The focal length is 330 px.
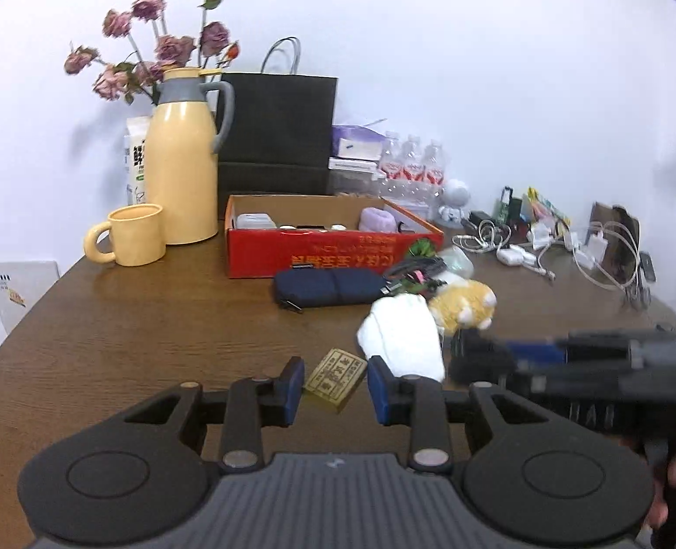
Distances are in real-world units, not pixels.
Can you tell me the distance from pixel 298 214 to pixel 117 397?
49.8cm

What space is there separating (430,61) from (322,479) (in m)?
0.902

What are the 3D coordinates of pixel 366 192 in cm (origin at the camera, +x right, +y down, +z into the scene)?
(6.3, -18.2, 71.3)

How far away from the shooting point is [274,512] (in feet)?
0.141

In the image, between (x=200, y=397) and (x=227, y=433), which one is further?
(x=200, y=397)

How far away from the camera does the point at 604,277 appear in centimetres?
65.9

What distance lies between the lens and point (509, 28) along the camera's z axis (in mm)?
656

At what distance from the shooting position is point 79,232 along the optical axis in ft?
2.314

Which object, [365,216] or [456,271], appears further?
[365,216]

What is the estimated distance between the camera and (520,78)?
73.4 centimetres

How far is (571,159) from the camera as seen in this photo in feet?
2.879

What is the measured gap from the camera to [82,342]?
26.6 cm

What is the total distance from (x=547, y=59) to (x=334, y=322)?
41.86 inches

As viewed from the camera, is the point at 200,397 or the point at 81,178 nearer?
the point at 200,397

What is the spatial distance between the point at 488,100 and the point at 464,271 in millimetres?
629

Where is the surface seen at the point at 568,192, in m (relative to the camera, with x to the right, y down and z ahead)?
(0.831, -0.303, 0.933)

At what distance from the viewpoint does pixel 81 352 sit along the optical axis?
0.253 m

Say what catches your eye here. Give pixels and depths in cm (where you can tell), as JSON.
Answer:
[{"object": "small yellow-brown printed box", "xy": [335, 381]}, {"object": "navy pouch", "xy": [335, 287], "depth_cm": 39.5}, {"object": "white cloth", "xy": [400, 337], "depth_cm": 31.6}, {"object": "yellow plush toy", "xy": [466, 305], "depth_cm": 33.4}, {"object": "yellow jug", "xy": [182, 167], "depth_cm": 46.9}, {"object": "open red cardboard box", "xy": [331, 254], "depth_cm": 45.9}]
